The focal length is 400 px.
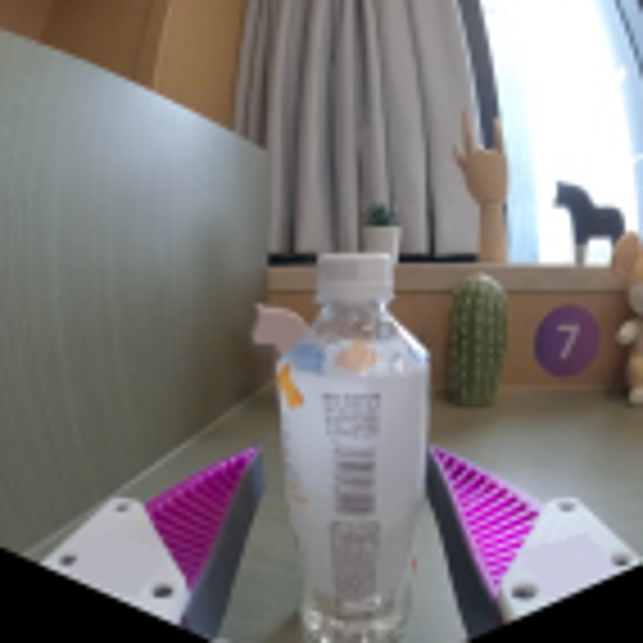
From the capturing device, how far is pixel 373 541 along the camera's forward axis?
148 mm

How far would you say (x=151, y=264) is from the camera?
382mm

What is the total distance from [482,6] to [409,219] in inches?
32.73

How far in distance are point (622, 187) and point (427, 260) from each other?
819mm

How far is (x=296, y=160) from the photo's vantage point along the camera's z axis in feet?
2.90

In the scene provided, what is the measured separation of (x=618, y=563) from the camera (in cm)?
5.6

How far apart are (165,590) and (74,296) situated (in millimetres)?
287

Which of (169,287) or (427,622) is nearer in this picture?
(427,622)

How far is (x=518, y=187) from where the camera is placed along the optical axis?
42.06 inches

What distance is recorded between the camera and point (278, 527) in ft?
0.97

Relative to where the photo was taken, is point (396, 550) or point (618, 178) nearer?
point (396, 550)

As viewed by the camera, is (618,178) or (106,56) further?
(618,178)

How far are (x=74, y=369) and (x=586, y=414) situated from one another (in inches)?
23.55

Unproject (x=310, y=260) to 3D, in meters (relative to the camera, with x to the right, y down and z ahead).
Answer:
(-0.028, -0.147, 0.948)

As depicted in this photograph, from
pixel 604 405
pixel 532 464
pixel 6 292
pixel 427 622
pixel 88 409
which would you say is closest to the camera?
pixel 427 622

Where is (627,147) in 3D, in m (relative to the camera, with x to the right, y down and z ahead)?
(1.044, -0.582, 0.945)

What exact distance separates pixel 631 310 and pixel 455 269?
31.5cm

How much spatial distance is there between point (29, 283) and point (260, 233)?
1.412 ft

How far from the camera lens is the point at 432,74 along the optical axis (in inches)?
32.14

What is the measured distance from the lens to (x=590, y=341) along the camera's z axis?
20.68 inches

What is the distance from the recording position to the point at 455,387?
0.54 meters

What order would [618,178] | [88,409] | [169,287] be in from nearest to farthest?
[88,409] → [169,287] → [618,178]

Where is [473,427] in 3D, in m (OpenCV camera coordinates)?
(0.189, 0.137, 0.463)
